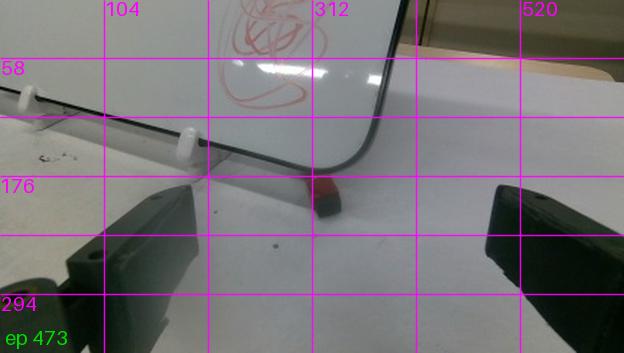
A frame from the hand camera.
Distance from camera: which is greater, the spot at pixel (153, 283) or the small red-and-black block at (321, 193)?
The small red-and-black block at (321, 193)
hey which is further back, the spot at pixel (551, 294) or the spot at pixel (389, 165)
The spot at pixel (389, 165)
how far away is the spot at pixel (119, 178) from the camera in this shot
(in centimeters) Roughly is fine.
About 21 centimetres
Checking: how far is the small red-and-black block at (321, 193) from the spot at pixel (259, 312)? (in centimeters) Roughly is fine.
About 7 centimetres
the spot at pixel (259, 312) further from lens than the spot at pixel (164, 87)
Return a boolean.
False
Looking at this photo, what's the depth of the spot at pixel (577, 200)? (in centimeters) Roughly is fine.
About 19 centimetres
